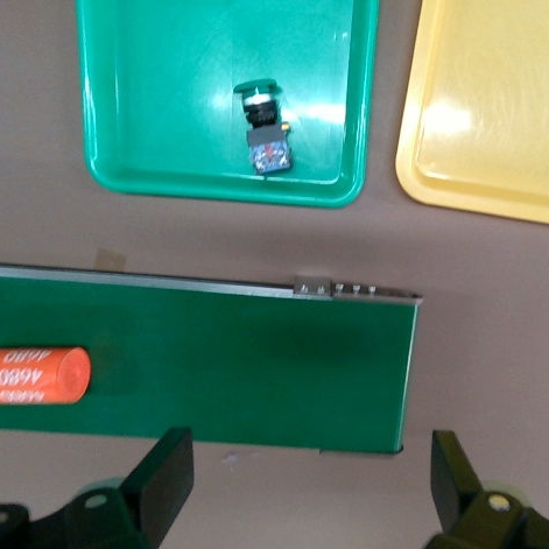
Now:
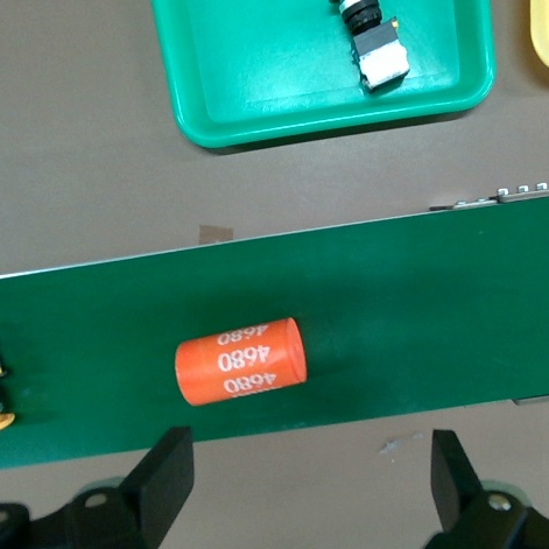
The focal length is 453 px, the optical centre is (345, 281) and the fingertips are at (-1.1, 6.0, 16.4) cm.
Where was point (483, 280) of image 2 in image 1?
[305, 355]
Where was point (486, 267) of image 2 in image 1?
[310, 345]
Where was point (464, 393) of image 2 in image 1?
[275, 437]
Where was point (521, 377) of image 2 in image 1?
[322, 433]
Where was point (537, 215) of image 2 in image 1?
[360, 315]
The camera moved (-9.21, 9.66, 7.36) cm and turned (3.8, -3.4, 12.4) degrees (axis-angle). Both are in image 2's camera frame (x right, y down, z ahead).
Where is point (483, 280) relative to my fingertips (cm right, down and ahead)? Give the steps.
Match in image 1: (305, 355)
Lens distortion: small
With the camera's turn undone = (305, 355) rotated by (-3.8, 3.4, -12.4) degrees = (352, 390)
Disparity in x = 352 − 483 = -131 px
Pixels from centre = 352 − 345 = 7 px
Depth = (focal length × move right − pixels from centre × move ahead) ÷ disparity = (453 × (-9.21) − 7 × 7.36) ÷ (-131) = (-4172.13 − 51.52) ÷ (-131) = -4223.65 ÷ (-131) = 32.2 cm
Right of the camera = (x − centre x) × depth ÷ focal length = (483 − 345) × 32.2 ÷ 453 = 9.8 cm
Down from the camera = (y − centre y) × depth ÷ focal length = (280 − 281) × 32.2 ÷ 453 = -0.1 cm
From the fingertips = (right, down, depth) − fingertips = (9.8, -0.1, 32.2) − (-1.1, 6.0, 16.4) = (10.9, -6.1, 15.8) cm
Between the fingers? no
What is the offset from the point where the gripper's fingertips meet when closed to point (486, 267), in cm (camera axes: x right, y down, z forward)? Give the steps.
Match in image 1: (310, 345)
Lens distortion: small
With the camera's turn undone = (310, 345) rotated by (-3.8, 3.4, -12.4) degrees = (354, 379)
Disparity in x = 354 − 486 = -132 px
Pixels from centre = 354 − 345 = 9 px
Depth = (focal length × move right − pixels from centre × move ahead) ÷ disparity = (453 × (-9.21) − 9 × 7.36) ÷ (-132) = (-4172.13 − 66.24) ÷ (-132) = -4238.37 ÷ (-132) = 32.1 cm
Right of the camera = (x − centre x) × depth ÷ focal length = (486 − 345) × 32.1 ÷ 453 = 10.0 cm
Down from the camera = (y − centre y) × depth ÷ focal length = (267 − 281) × 32.1 ÷ 453 = -1.0 cm
From the fingertips = (right, down, depth) − fingertips = (10.0, -1.0, 32.1) − (-1.1, 6.0, 16.4) = (11.1, -7.0, 15.7) cm
Between the fingers? no
